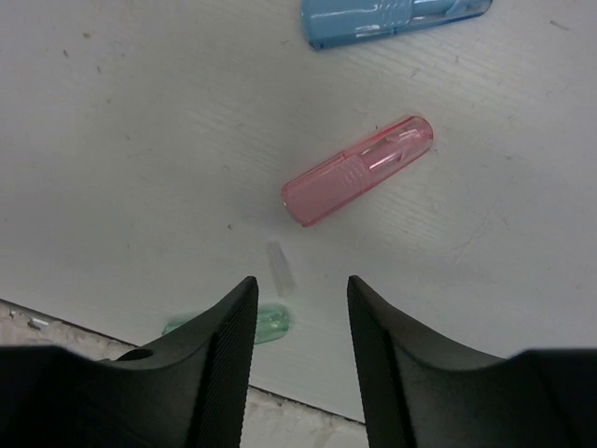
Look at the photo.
Is the green capsule @ [273, 324] nearer to the camera than the pink capsule @ [359, 171], or the other way round? the pink capsule
Depth order question: does the point at [506, 178] come after the point at [208, 331] going away from the camera? yes
I'd like the distance from the camera to the point at [479, 305]. Roughly is fine. 229 millimetres
Is the point at [216, 251] located more distant from the camera compared to the point at [151, 97]? yes
Tell me the distance between the pink capsule @ [359, 171] and the green capsule @ [273, 324]. Roughly is fine. 111 millimetres
